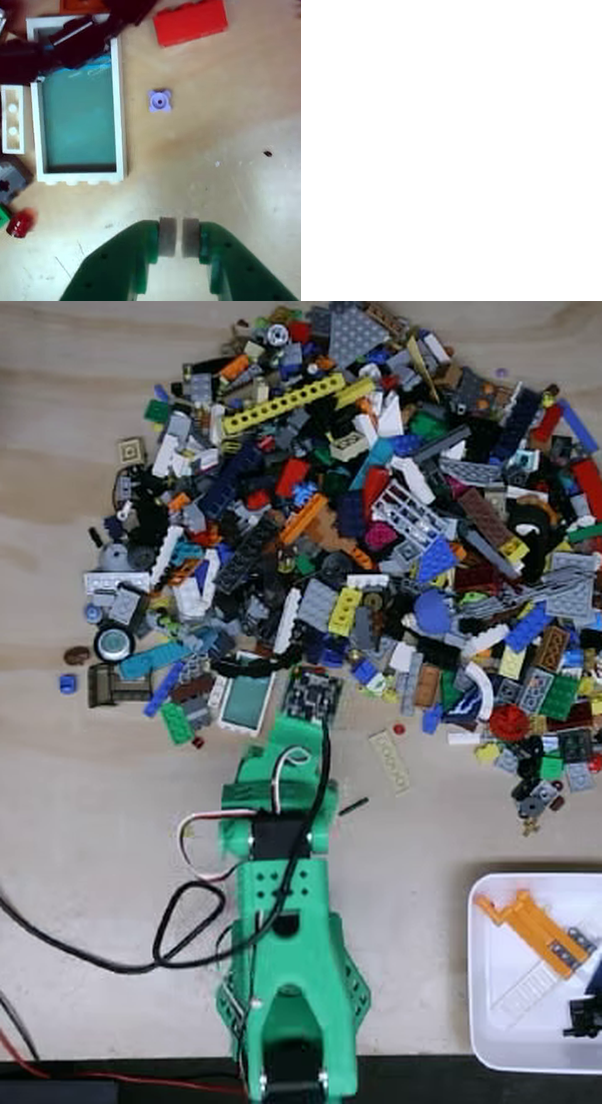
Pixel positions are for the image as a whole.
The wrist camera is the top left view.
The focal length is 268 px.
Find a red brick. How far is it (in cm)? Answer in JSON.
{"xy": [191, 20], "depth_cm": 8.6}
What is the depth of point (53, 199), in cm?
10.1
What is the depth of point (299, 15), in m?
0.086
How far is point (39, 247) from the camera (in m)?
0.103
